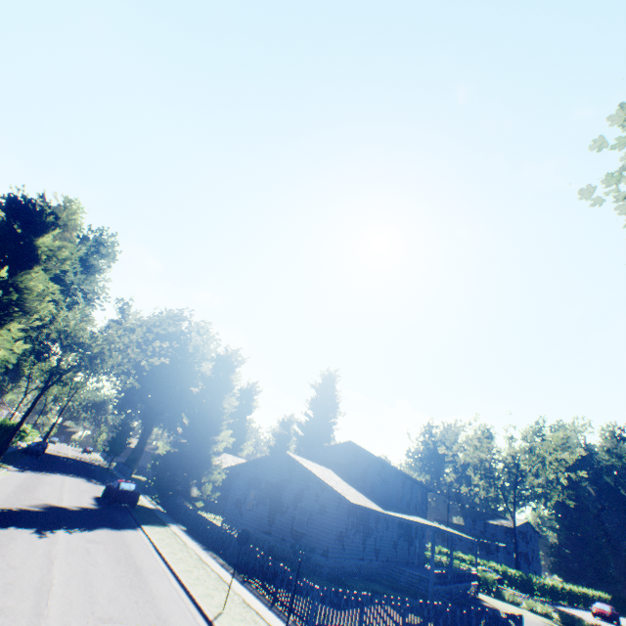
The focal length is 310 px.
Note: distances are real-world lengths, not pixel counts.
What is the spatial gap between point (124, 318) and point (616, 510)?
361ft

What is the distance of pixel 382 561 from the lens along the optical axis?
83.8ft

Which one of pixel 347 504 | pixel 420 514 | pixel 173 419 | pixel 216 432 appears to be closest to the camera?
pixel 347 504

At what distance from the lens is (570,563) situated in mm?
66312

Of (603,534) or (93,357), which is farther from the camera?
(603,534)

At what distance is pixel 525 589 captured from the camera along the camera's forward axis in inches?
1666

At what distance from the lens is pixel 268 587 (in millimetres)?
13328

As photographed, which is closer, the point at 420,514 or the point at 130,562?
the point at 130,562

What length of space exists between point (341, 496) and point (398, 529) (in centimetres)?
1246

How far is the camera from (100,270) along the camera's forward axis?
40156 mm

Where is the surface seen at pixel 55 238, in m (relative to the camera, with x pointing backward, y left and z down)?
(-18.78, 15.47, -4.49)

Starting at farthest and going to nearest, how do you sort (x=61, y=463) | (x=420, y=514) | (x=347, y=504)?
1. (x=61, y=463)
2. (x=420, y=514)
3. (x=347, y=504)

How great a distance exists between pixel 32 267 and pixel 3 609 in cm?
1642

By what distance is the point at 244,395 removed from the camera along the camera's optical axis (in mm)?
60188

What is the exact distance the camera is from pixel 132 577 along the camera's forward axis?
11.4 metres

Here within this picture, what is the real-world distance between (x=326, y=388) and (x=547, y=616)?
3766cm

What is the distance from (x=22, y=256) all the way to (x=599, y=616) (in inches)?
2644

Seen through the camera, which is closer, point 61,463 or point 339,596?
point 339,596

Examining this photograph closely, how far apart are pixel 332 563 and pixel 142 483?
38.2 metres

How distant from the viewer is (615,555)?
2798 inches

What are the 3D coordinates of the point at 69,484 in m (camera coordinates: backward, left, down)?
(-27.59, 21.43, 15.13)

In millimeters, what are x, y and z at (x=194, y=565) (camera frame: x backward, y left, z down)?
(-14359, 5452, 11600)

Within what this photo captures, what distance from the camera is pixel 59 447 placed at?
255 ft
